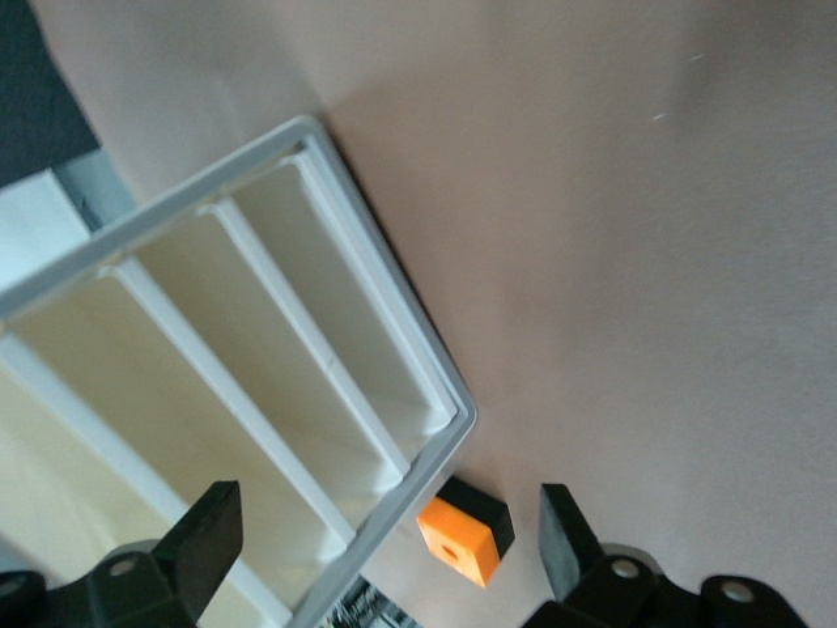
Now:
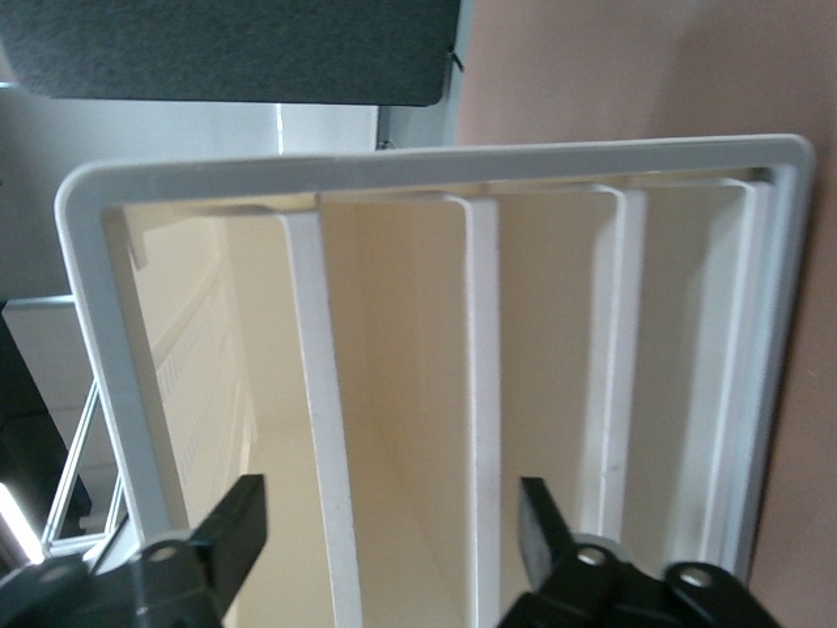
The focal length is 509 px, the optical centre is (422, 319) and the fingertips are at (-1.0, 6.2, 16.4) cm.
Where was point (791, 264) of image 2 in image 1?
[350, 187]
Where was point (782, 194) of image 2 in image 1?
[316, 152]
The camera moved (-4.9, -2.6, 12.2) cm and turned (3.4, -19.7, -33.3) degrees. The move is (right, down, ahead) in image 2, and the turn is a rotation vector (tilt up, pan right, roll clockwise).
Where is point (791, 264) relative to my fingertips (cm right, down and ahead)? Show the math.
Same point in image 1: (350, 187)
Lens distortion: small
Corrected for the turn = (350, 187) rotated by (-3.4, 19.7, 33.3) degrees = (595, 246)
Disparity in x = 595 − 791 = -196 px
Pixels from centre = 595 − 422 = 173 px
Depth = (focal length × move right − pixels from centre × move ahead) ÷ disparity = (509 × (-4.9) − 173 × 12.2) ÷ (-196) = (-2494.1 − 2110.6) ÷ (-196) = -4604.7 ÷ (-196) = 23.5 cm
Right of the camera ≈ 17.3 cm
Down from the camera ≈ -2.6 cm
Offset = (right, down, depth) − fingertips = (17.3, -2.6, 23.5) − (-1.0, 6.2, 16.4) = (18.3, -8.8, 7.1) cm
Would the fingertips close on that exact spot? no
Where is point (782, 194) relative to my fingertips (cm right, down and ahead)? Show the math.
Same point in image 1: (316, 152)
Lens distortion: small
Corrected for the turn = (316, 152) rotated by (-3.4, 19.7, 33.3) degrees = (585, 200)
Disparity in x = 585 − 782 = -197 px
Pixels from centre = 585 − 422 = 163 px
Depth = (focal length × move right − pixels from centre × move ahead) ÷ disparity = (509 × (-4.9) − 163 × 12.2) ÷ (-197) = (-2494.1 − 1988.6) ÷ (-197) = -4482.7 ÷ (-197) = 22.8 cm
Right of the camera ≈ 16.4 cm
Down from the camera ≈ -5.7 cm
Offset = (right, down, depth) − fingertips = (16.4, -5.7, 22.8) − (-1.0, 6.2, 16.4) = (17.4, -11.9, 6.4) cm
Would the fingertips close on that exact spot? no
